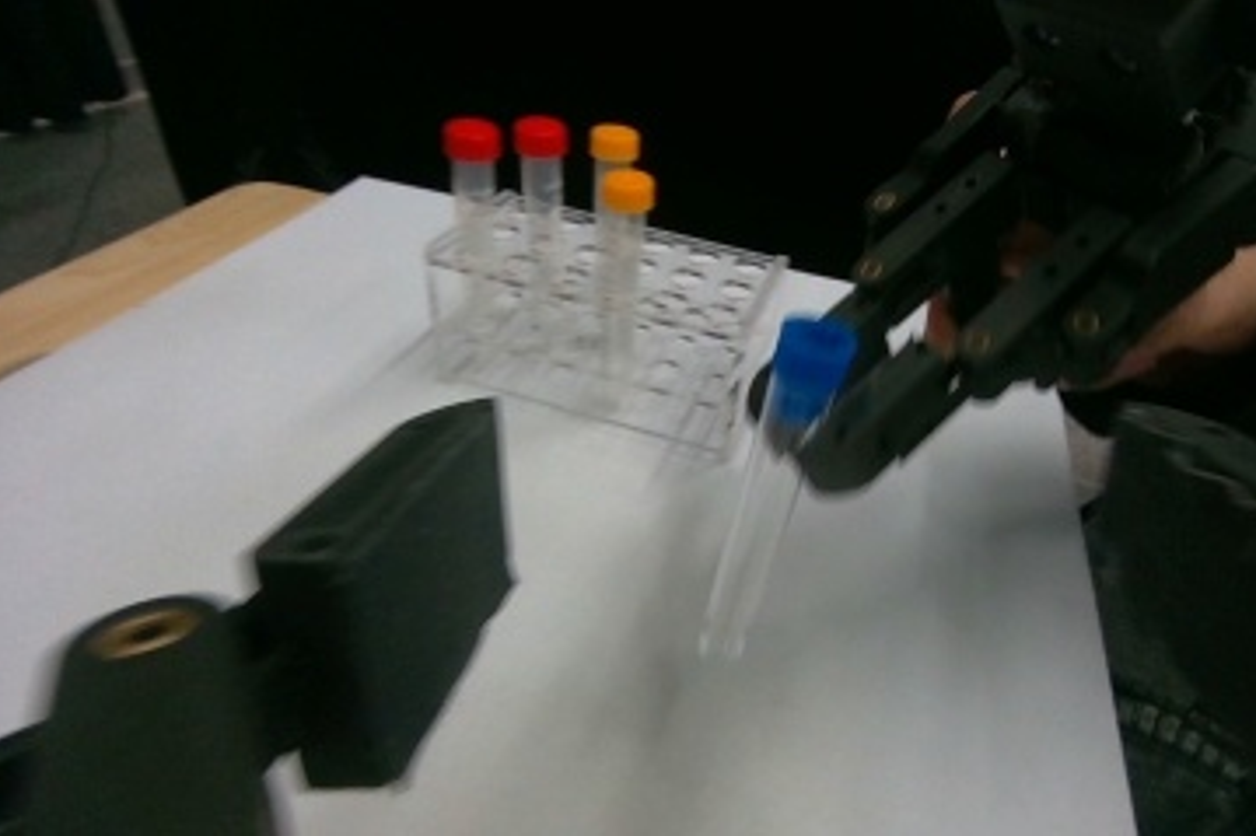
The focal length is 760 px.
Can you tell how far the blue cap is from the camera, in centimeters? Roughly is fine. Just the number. 16
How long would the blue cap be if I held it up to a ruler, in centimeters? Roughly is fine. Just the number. 2
